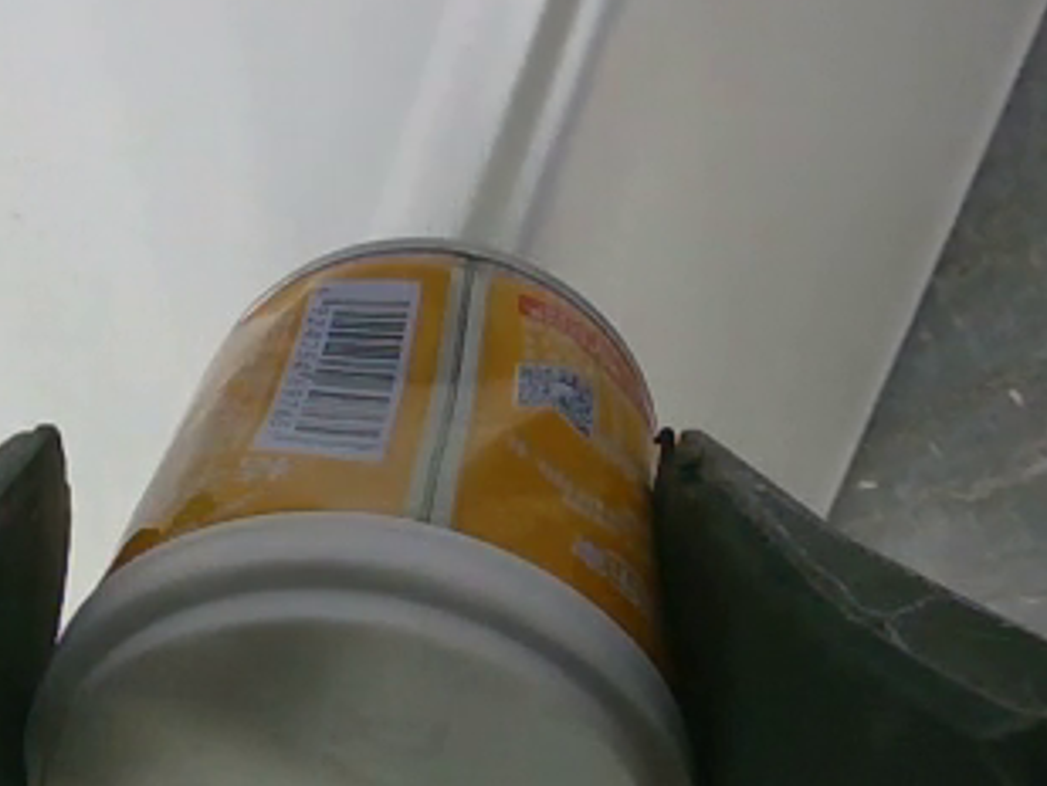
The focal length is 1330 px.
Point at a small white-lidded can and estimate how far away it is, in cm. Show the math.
Location: (364, 784)
Edges: (42, 691), (659, 628)
Apparent size = sqrt((659 - 42)**2 + (691 - 628)**2) = 620 px
Physical size ~ 5.6 cm
Depth = focal length * physical size / apparent size = 1330 * 5.6 / 620 = 12.0 cm
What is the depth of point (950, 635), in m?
0.09
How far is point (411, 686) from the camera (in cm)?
11.1
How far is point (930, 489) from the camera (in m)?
0.46
